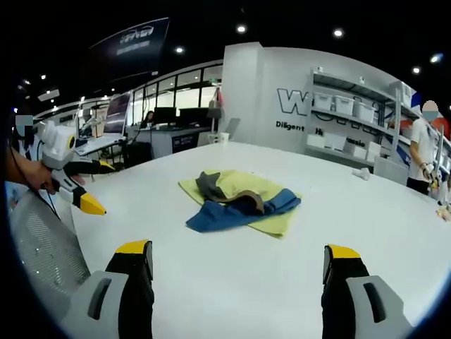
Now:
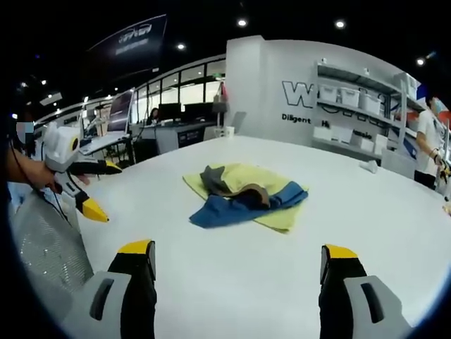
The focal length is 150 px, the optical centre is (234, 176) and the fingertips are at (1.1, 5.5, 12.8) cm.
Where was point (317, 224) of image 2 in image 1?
[310, 229]
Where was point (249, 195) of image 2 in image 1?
[243, 202]
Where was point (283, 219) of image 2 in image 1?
[277, 225]
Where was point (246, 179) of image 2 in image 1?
[241, 186]
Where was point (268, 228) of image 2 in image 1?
[263, 233]
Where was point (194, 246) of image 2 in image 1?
[191, 249]
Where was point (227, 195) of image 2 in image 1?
[223, 201]
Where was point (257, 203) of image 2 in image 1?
[251, 209]
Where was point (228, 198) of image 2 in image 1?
[223, 203]
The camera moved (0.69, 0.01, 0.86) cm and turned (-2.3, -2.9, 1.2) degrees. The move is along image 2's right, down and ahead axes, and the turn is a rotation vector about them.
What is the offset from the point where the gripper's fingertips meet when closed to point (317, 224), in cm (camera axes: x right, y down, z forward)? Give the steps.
Same point in image 1: (310, 229)
Lens distortion: too large to triangulate
Estimated depth ~ 27.2 cm
Right of the camera ~ 17.8 cm
Down from the camera ~ 10.2 cm
Offset = (right, down, depth) - fingertips = (17.8, 10.2, 27.2) - (1.1, 5.5, 12.8) = (16.7, 4.7, 14.4) cm
Between the fingers? no
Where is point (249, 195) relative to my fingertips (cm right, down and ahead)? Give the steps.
Same point in image 1: (243, 202)
Lens distortion: small
With the camera's turn undone = (243, 202) rotated by (2.3, 2.9, -1.2) degrees = (251, 196)
Shift in x = 251 - 249 = 2 px, too small to triangulate
Estimated depth ~ 32.0 cm
Right of the camera = (x - centre x) * depth / focal length = (249 - 234) * 32.0 / 150 = 3.2 cm
Down from the camera = (y - centre y) * depth / focal length = (195 - 176) * 32.0 / 150 = 4.1 cm
Offset = (right, down, depth) - fingertips = (3.2, 4.1, 32.0) - (1.1, 5.5, 12.8) = (2.1, -1.4, 19.2) cm
Between the fingers? no
